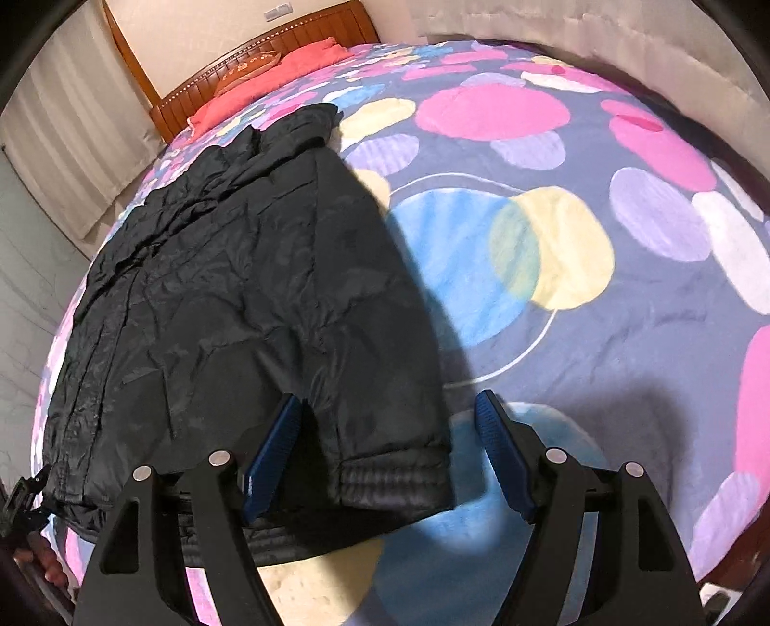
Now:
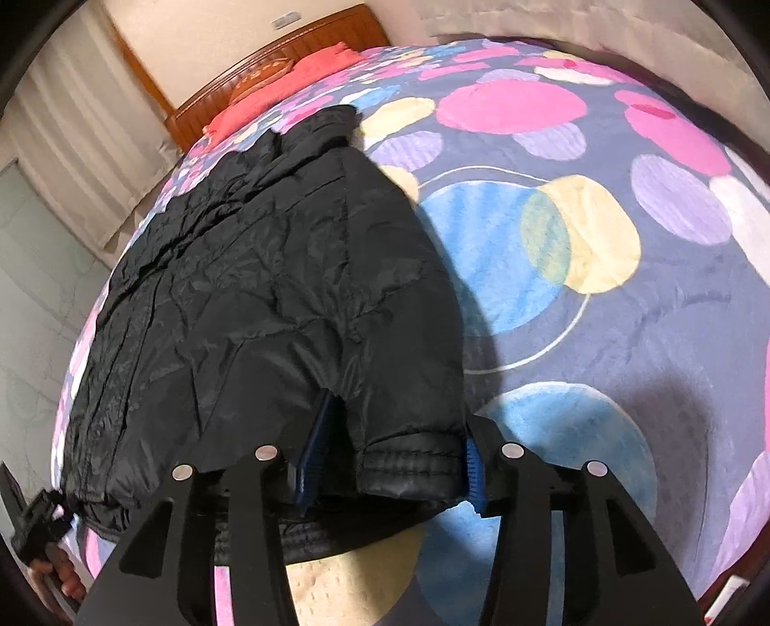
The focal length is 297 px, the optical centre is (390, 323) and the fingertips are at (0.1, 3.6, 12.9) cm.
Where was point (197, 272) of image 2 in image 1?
[170, 273]
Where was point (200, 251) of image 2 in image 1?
[174, 250]
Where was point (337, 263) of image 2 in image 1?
[302, 270]
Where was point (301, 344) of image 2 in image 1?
[267, 352]
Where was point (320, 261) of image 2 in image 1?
[287, 267]
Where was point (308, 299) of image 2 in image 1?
[274, 306]
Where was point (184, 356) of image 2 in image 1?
[156, 360]
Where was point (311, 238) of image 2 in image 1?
[280, 243]
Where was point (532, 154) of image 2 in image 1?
[508, 163]
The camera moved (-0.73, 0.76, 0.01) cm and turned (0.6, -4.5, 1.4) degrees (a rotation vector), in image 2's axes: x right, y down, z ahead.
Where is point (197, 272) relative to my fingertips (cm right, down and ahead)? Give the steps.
Match in image 1: (170, 273)
Lens distortion: too large to triangulate
Depth ≈ 23.1 cm
Right of the camera ≈ -18.0 cm
Down from the camera ≈ -4.7 cm
From the fingertips = (right, down, depth) − fingertips = (-18.0, -4.7, 23.1) − (0.1, 3.6, 12.9) = (-18.1, -8.3, 10.2) cm
Would the fingertips close on that exact spot? no
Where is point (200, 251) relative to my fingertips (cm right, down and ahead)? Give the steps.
Match in image 1: (174, 250)
Lens distortion: too large to triangulate
Depth ≈ 25.1 cm
Right of the camera ≈ -19.3 cm
Down from the camera ≈ -7.4 cm
From the fingertips = (right, down, depth) − fingertips = (-19.3, -7.4, 25.1) − (0.1, 3.6, 12.9) = (-19.4, -11.0, 12.2) cm
Would the fingertips close on that exact spot? no
